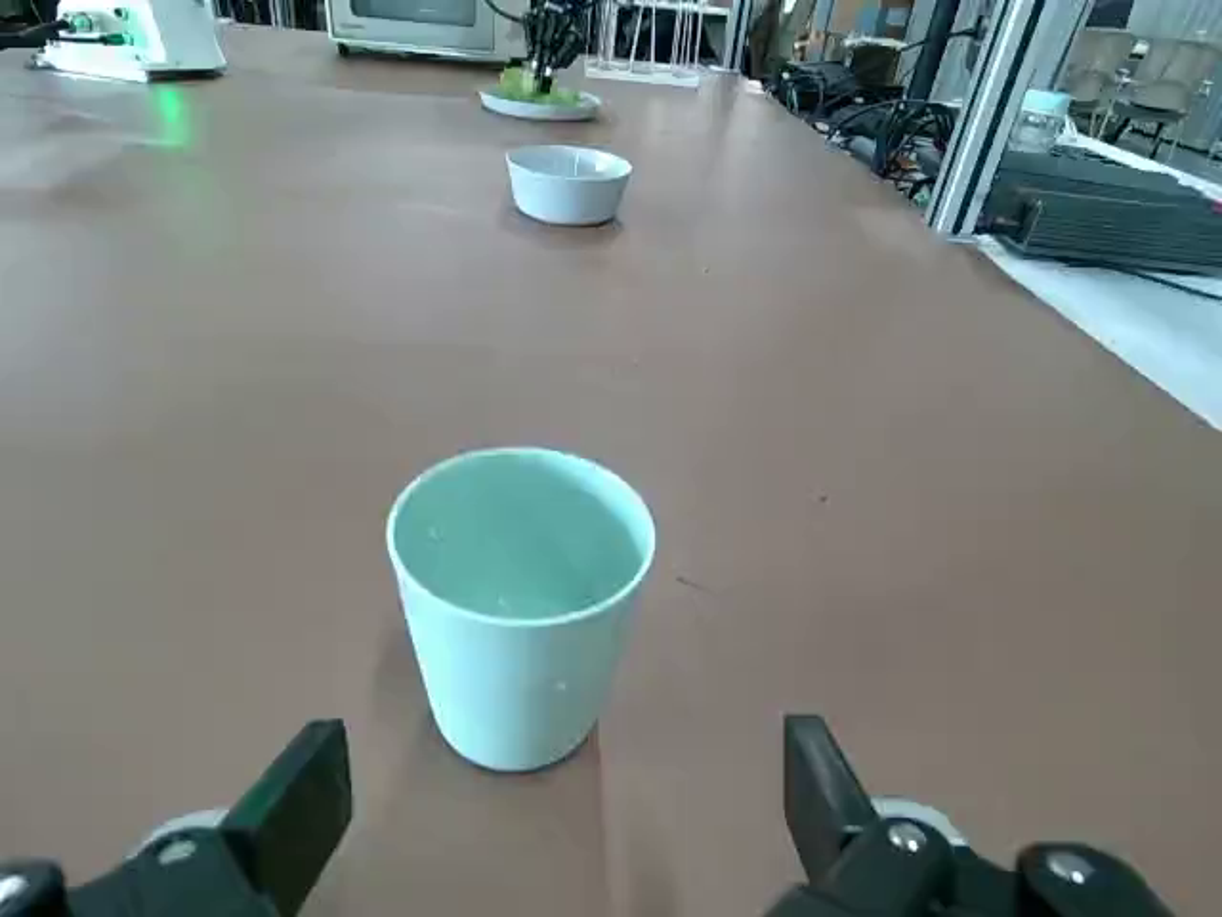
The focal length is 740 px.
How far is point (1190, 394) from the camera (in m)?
0.53
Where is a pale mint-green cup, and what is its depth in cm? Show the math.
Location: (520, 549)
Edge pixels: (499, 449), (573, 747)
Apparent span = √((573 - 499)² + (747 - 449)²) = 307 px
Actual span ≈ 9.9 cm
Distance from the camera = focal length · actual span / apparent span = 740 · 9.9 / 307 = 23.9 cm
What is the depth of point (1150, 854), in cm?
23.8
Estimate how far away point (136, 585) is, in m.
0.29
